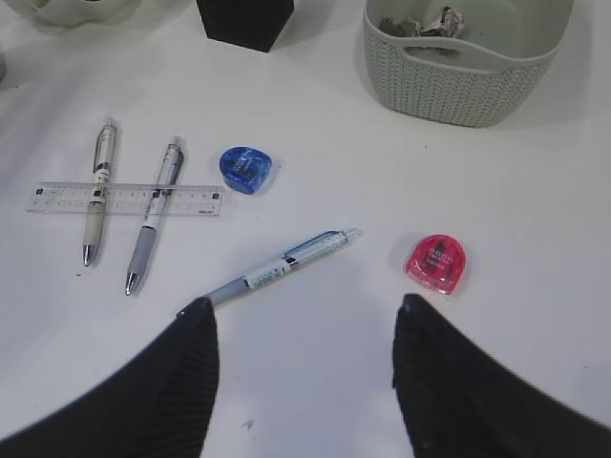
The pink sharpener at (438, 262) is roughly 0.039 m across.
The depth of the pink sharpener at (438, 262) is 0.338 m.
